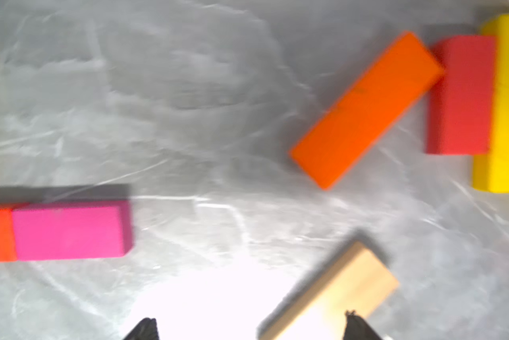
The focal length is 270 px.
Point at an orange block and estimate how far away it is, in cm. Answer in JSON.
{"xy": [405, 71], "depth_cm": 14.4}
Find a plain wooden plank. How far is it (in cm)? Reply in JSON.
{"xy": [355, 285], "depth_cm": 15.5}
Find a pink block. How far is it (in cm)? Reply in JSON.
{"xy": [80, 230], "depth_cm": 15.0}
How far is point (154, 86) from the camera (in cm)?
15.7
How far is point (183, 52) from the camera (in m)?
0.155
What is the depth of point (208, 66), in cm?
15.6
